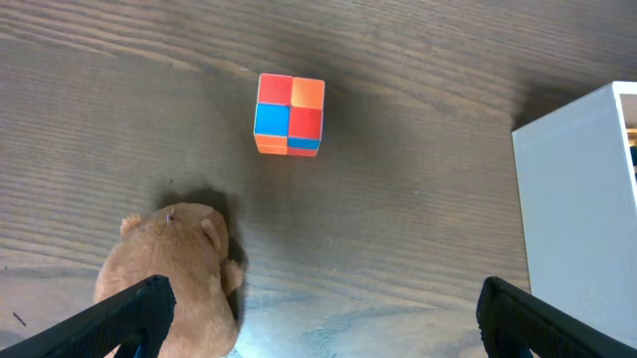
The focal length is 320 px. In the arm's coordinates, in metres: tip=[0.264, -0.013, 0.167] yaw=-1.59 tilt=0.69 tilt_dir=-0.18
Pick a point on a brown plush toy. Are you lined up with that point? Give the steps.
Brown plush toy: at (180, 263)
Where the gripper would land, going straight down: (291, 267)
Offset right in the image ~ -0.069 m
Offset up in the image ~ 0.005 m
Image right, in the arm's axes = (cos(yaw), sin(yaw)) = (cos(-1.59), sin(-1.59)) = (-0.019, -1.000)
Image up, in the arm's axes = (-sin(yaw), cos(yaw)) = (1.000, -0.019)
Move = offset right * image right + offset up * image up = -0.069 * (-0.019, -1.000) + 0.005 * (1.000, -0.019) = (0.006, 0.069) m
New position = tip + move = (0.264, -0.013) + (0.006, 0.069) = (0.270, 0.056) m
Length of the move = sqrt(0.006**2 + 0.069**2) = 0.069 m
Lined up (within 0.02 m)? 0.069 >= 0.02, so no
